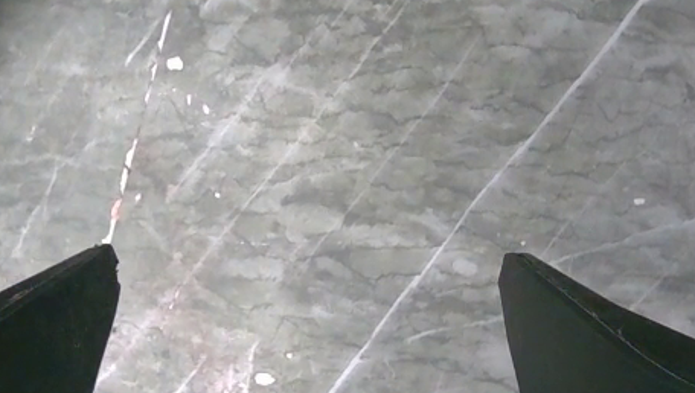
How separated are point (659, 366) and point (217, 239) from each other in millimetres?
226

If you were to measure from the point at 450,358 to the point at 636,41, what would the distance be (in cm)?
14.9

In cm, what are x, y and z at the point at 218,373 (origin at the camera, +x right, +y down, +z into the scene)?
(-5.7, 7.8, 29.1)

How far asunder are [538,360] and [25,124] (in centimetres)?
26.1

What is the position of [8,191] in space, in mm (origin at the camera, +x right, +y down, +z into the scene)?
(-156, -2, 299)

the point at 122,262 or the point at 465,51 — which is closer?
the point at 465,51

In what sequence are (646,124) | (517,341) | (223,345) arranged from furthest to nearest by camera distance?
(223,345) → (646,124) → (517,341)

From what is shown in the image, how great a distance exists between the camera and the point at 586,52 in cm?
26.8

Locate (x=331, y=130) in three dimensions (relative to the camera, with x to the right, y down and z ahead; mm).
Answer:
(-7, -28, 281)

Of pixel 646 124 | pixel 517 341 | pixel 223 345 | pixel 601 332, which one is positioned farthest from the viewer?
pixel 223 345

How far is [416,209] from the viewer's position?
10.95 inches

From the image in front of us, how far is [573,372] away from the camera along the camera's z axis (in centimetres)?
10.4

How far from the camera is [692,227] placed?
0.266 m

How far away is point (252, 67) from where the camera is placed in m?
0.284

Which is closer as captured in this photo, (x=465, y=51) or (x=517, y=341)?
(x=517, y=341)

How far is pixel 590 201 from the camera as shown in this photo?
10.63 inches

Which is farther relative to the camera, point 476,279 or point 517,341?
point 476,279

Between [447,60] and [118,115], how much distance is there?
5.76 inches

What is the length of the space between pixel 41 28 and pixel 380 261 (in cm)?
18.5

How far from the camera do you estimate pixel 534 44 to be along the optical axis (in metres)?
0.270

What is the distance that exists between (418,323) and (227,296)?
0.083 metres

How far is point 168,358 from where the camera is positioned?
0.293 metres

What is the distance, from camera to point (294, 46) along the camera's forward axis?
0.282 metres
